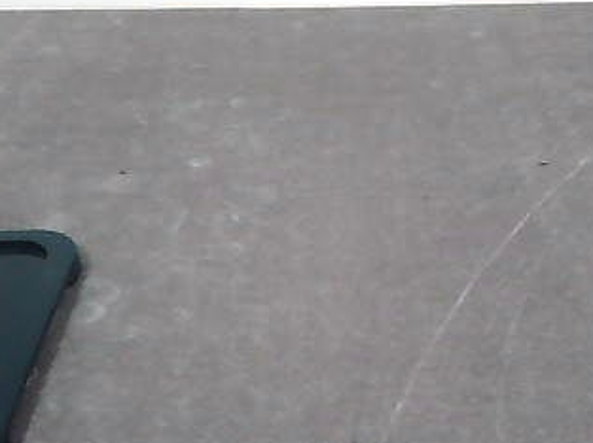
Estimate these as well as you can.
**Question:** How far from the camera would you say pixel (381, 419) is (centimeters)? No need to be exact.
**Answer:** 29 cm

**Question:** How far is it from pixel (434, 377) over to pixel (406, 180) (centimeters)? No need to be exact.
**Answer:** 15 cm

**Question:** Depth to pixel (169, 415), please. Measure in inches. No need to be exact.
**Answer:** 12 in

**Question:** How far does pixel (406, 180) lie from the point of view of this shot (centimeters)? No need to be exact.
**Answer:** 44 cm

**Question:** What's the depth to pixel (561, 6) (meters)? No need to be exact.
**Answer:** 0.67 m

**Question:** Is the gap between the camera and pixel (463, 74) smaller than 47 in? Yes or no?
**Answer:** yes

